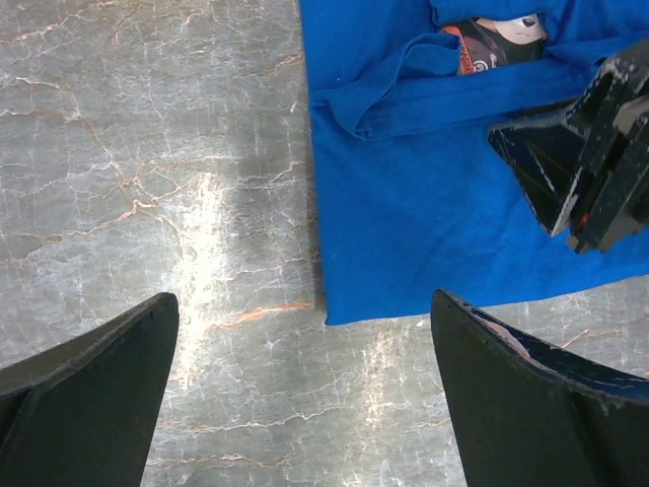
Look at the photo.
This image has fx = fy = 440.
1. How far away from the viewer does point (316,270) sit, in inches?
12.0 inches
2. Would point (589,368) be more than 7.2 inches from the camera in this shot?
nope
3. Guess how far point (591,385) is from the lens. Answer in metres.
0.072 metres
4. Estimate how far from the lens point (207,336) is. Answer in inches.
11.9 inches
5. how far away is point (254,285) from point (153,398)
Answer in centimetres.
18.0 centimetres
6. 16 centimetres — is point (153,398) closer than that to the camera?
yep
